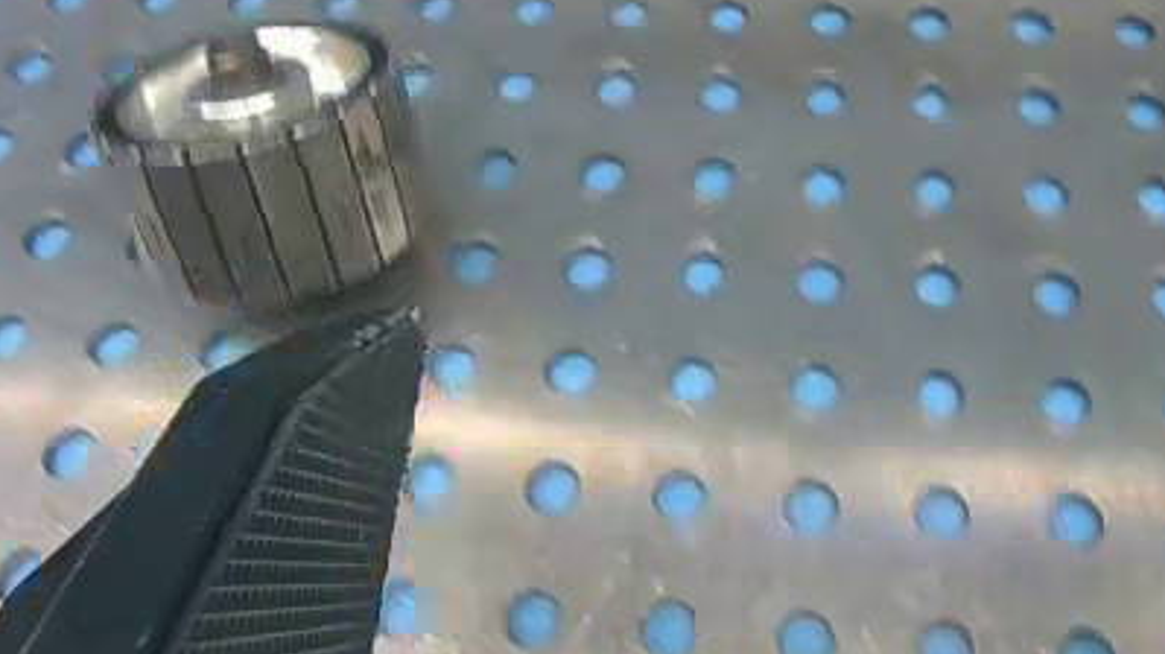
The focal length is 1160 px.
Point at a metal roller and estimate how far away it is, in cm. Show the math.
Location: (264, 138)
Opposite edges: (137, 218), (408, 109)
Size in pixels = √((408 − 137)² + (218 − 109)²) = 292 px
Real size ≈ 4.2 cm
Depth = focal length × real size ÷ size in pixels = 1160 × 4.2 ÷ 292 = 16.7 cm
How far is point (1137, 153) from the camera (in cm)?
19.7
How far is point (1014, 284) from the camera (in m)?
0.183
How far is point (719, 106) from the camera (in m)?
0.207
